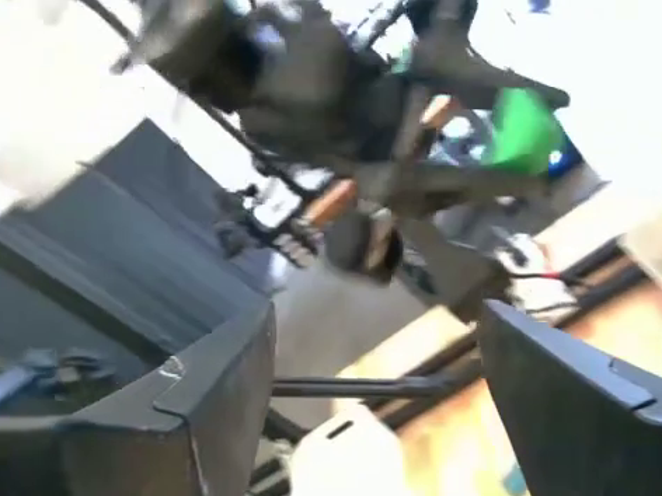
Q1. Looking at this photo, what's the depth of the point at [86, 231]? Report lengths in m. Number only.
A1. 3.06

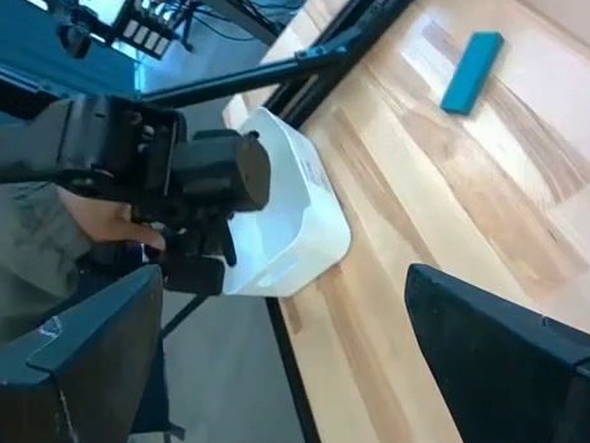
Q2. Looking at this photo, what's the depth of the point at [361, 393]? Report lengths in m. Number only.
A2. 0.40

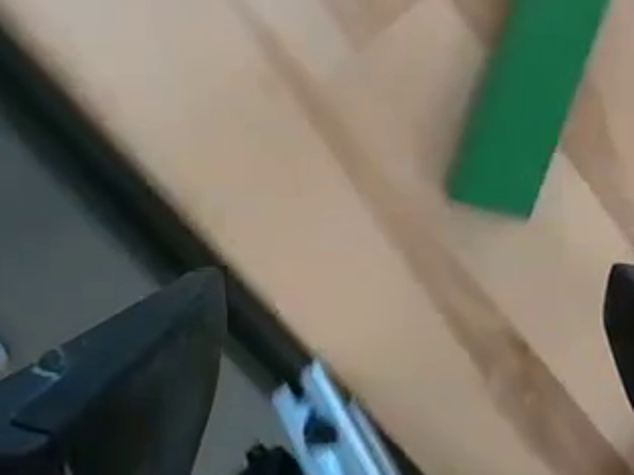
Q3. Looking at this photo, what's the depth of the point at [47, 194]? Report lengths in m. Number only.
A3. 0.68

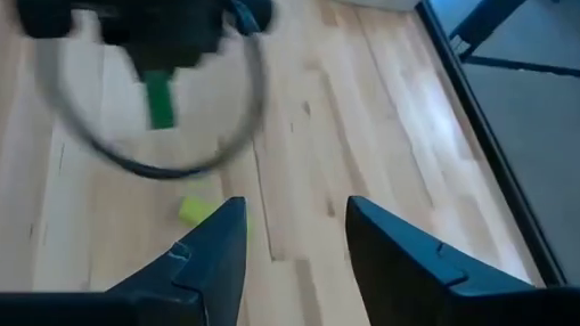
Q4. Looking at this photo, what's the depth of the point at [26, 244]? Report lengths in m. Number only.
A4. 0.33

